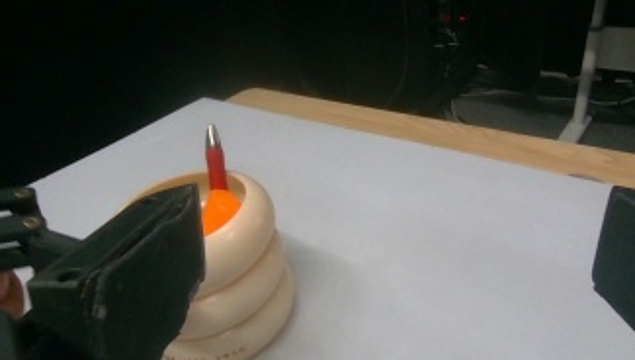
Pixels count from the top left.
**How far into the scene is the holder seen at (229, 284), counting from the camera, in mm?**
244 millimetres

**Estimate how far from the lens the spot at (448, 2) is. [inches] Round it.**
75 inches

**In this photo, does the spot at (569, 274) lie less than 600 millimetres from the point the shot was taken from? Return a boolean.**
true

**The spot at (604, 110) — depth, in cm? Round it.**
166 centimetres

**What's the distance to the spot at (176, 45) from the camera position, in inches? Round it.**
47 inches

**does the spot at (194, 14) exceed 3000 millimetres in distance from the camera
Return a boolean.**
false

